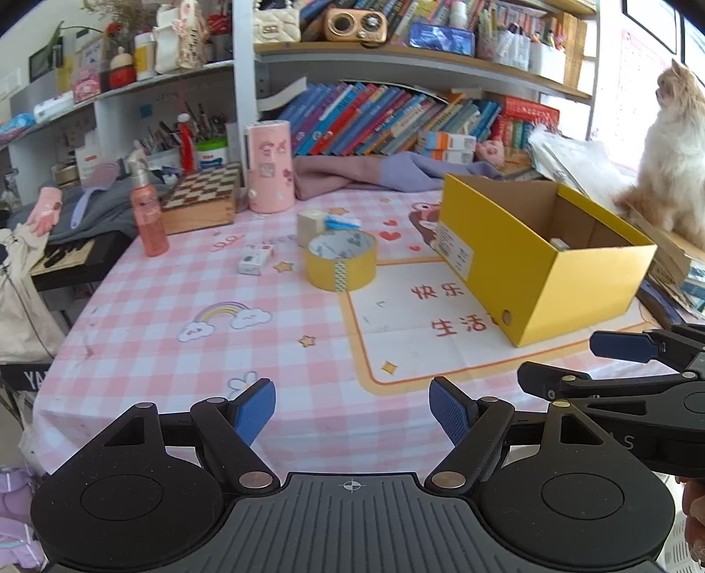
- What's the camera's distance to the table at (146, 318)? Tell me briefly.
- Depth: 33.5 centimeters.
- The blue strip at (342, 223) — depth? Answer in a sentence.
- The depth is 42.7 centimeters.
- How much distance separates the camera from the tape at (342, 261)? Tell me briefly.
- Looks like 35.8 centimeters.
- is the small cube at (312, 227) closer than 82 centimeters to the camera
True or false?
- true
- If I'm looking through this camera, how far away is the small white carton at (256, 259)? Tell me briefly.
- Approximately 41.0 centimeters.
